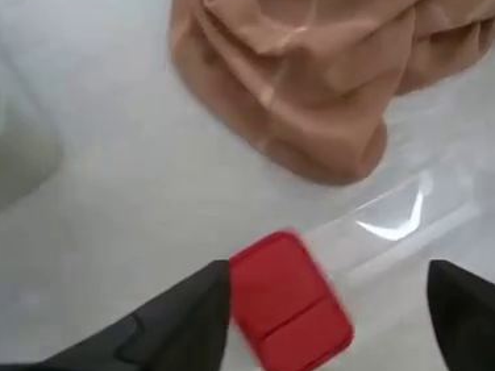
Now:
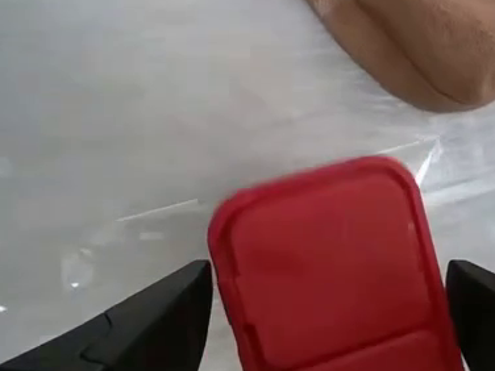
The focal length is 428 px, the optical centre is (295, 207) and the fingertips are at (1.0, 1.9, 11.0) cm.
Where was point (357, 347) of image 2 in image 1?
[298, 314]
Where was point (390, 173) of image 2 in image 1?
[289, 236]
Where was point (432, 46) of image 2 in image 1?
[323, 155]
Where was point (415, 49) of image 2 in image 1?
[314, 159]
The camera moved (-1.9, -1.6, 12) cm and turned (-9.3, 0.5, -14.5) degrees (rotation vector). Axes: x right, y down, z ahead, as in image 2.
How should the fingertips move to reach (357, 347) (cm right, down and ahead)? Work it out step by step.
Match in image 1: (298, 314)
Lens distortion: small
Corrected for the turn = (298, 314) rotated by (9.3, -0.5, 14.5) degrees = (277, 240)
Parallax in y = 240 - 347 = -107 px
Pixels from centre = 240 - 207 = 33 px
Depth = (focal length · move down - pixels from centre · move ahead) / parallax = (428 · (-1.6) - 33 · 12) / (-107) = (-684.8 - 396) / (-107) = -1080.8 / (-107) = 10.1 cm
Right of the camera = (x - centre x) · depth / focal length = (357 - 295) · 10.1 / 428 = 1.5 cm
Down from the camera = (y - centre y) · depth / focal length = (347 - 207) · 10.1 / 428 = 3.3 cm
From the fingertips = (right, down, depth) - fingertips = (1.5, 3.3, 10.1) - (1.0, 1.9, 11.0) = (0.5, 1.4, -0.9) cm
If I closed now, would that point be between the fingertips? maybe
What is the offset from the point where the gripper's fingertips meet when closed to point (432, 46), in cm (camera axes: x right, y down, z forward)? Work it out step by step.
Match in image 1: (323, 155)
Lens distortion: small
Corrected for the turn = (323, 155) rotated by (9.3, -0.5, 14.5) degrees = (342, 92)
Parallax in x = 342 - 432 = -90 px
Pixels from centre = 342 - 295 = 47 px
Depth = (focal length · move right - pixels from centre · move ahead) / parallax = (428 · (-1.9) - 47 · 12) / (-90) = (-813.2 - 564) / (-90) = -1377.2 / (-90) = 15.3 cm
Right of the camera = (x - centre x) · depth / focal length = (432 - 295) · 15.3 / 428 = 4.9 cm
Down from the camera = (y - centre y) · depth / focal length = (46 - 207) · 15.3 / 428 = -5.8 cm
From the fingertips = (right, down, depth) - fingertips = (4.9, -5.8, 15.3) - (1.0, 1.9, 11.0) = (3.9, -7.7, 4.3) cm
If I closed now, would that point be between the fingertips? no
